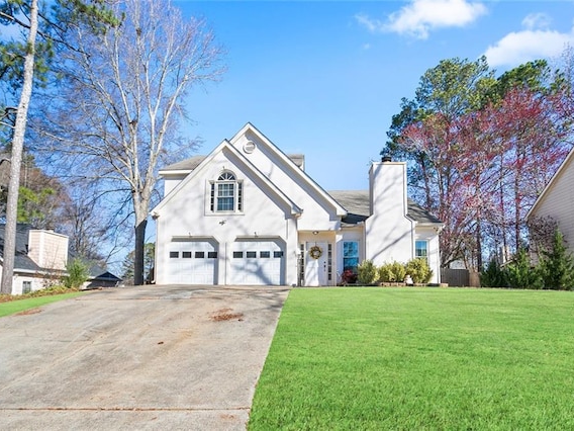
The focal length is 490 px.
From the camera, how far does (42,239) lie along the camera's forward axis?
24.9 metres

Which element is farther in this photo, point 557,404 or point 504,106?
point 504,106

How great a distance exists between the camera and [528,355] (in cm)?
590

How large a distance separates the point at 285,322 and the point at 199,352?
83.9 inches

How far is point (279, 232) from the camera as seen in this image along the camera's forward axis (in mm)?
19493

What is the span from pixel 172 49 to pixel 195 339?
21.3 meters

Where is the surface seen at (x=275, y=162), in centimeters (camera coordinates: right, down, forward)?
(-52, -236, 2200)

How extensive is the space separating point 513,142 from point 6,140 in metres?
25.3

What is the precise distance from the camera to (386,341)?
22.1ft

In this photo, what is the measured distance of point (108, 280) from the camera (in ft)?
102

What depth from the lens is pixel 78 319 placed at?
9647mm

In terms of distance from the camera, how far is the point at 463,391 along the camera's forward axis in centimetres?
467

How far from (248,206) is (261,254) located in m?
1.98

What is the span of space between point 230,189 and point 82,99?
32.2ft

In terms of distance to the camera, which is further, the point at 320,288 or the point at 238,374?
the point at 320,288

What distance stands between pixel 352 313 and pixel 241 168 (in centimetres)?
1194

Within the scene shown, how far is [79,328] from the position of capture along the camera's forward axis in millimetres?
8804

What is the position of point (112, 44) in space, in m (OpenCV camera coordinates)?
(-8.38, -8.23, 23.86)

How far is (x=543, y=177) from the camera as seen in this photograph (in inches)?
1069

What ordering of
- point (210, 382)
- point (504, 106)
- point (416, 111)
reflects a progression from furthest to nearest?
point (416, 111)
point (504, 106)
point (210, 382)

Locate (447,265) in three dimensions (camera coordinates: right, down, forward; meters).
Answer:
(9.27, 2.90, 28.35)

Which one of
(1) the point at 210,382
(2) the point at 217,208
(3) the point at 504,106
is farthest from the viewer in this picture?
(3) the point at 504,106

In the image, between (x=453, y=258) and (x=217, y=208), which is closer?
(x=217, y=208)
